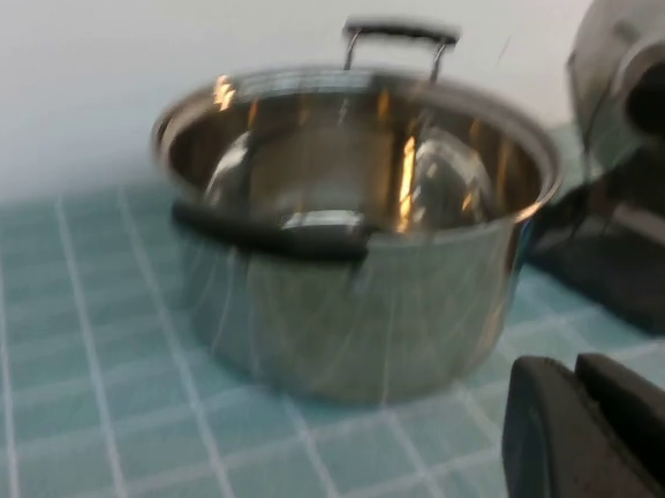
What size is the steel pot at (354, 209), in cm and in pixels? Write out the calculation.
True size ≈ 24.6 cm
Edges: (186, 293), (549, 138)
Size in the image = √((549 − 186)² + (293 − 138)²) = 395 px
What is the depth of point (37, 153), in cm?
59.1
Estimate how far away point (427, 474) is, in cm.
37.1
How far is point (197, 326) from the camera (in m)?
0.453
